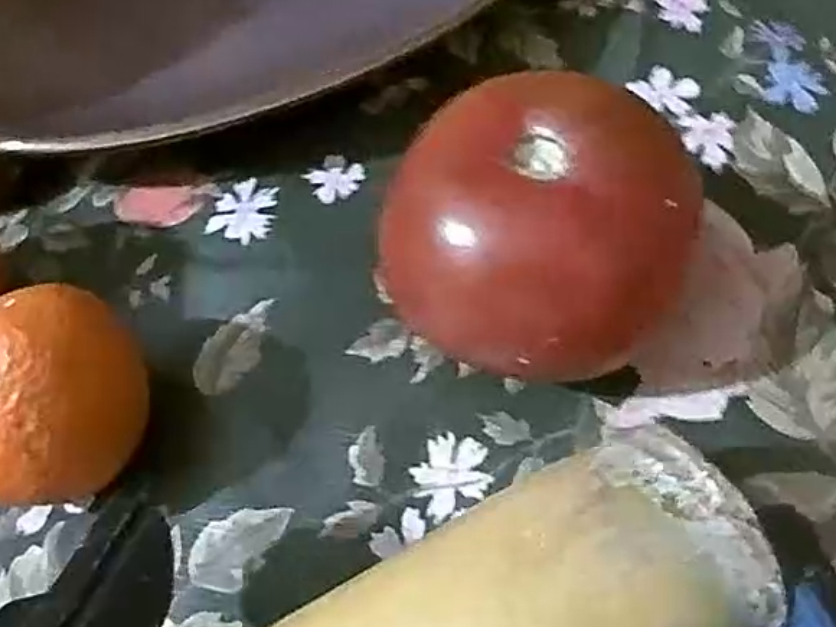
**Hey, how wide's the red tomato at (541, 208)?**
approx. 43 mm

**what depth is the red tomato at (541, 208) at**
approx. 117 mm

